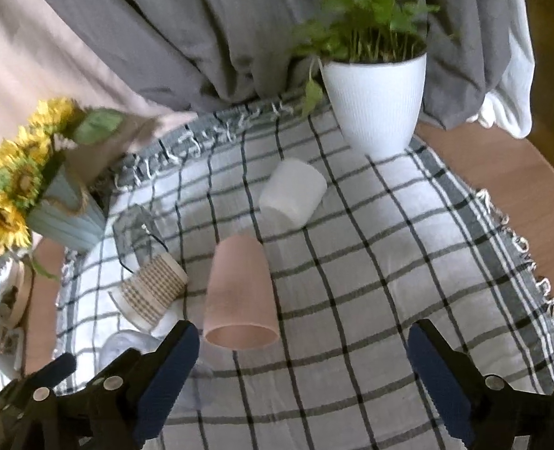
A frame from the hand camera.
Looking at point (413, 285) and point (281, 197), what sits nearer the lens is point (413, 285).
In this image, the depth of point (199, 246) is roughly 0.388 m.
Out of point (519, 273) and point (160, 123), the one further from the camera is point (160, 123).
